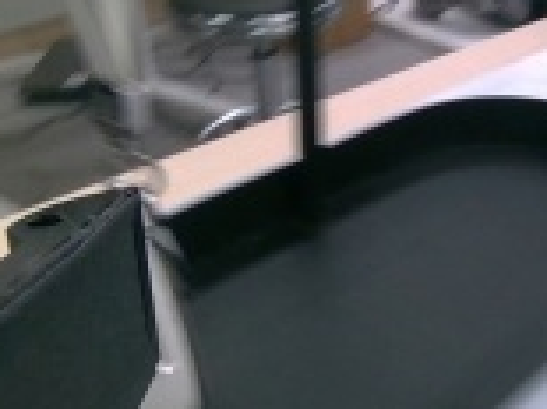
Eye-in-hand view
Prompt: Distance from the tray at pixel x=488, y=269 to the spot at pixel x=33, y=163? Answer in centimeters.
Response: Approximately 177.9 cm.

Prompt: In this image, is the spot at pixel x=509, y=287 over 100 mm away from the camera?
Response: yes

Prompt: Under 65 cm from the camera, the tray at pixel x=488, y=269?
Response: yes

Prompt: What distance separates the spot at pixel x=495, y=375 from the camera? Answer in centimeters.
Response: Maybe 24.6 cm.

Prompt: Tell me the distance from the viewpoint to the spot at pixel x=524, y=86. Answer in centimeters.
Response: I'd say 49.7 cm.

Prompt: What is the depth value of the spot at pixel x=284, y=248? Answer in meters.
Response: It's roughly 0.362 m from the lens.

